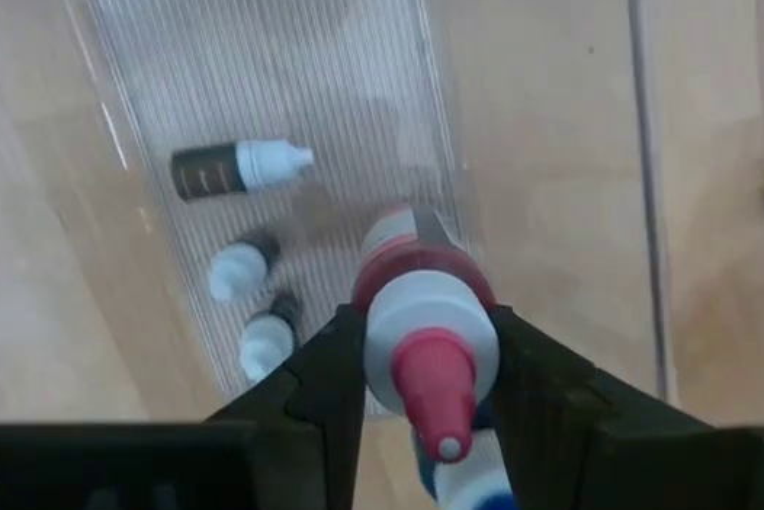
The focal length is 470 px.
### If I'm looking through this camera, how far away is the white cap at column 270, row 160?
164 mm

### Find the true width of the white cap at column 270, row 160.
15 mm

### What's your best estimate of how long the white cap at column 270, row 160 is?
27 mm

